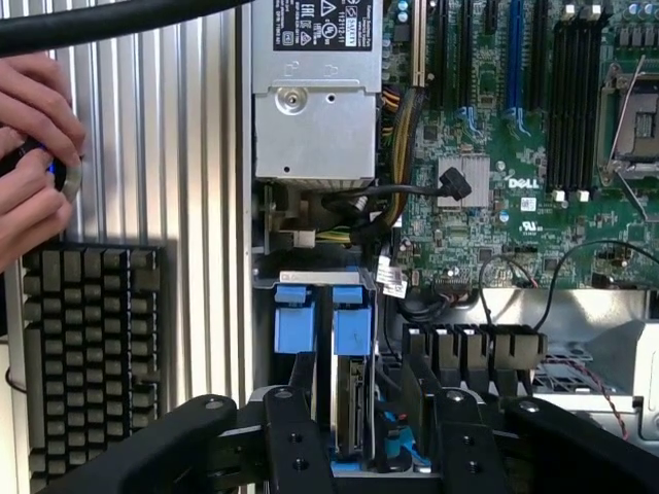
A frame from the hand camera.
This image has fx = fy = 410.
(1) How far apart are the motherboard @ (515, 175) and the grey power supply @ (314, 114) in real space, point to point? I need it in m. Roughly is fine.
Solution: 0.23m.
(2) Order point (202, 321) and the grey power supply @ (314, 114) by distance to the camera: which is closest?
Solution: The grey power supply @ (314, 114).
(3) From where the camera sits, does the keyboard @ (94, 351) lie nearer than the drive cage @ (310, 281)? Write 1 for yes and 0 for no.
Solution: 0
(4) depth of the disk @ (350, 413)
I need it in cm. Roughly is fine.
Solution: 24cm.
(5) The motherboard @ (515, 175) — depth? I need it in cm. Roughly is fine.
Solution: 35cm.
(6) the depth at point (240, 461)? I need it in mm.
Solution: 101mm.
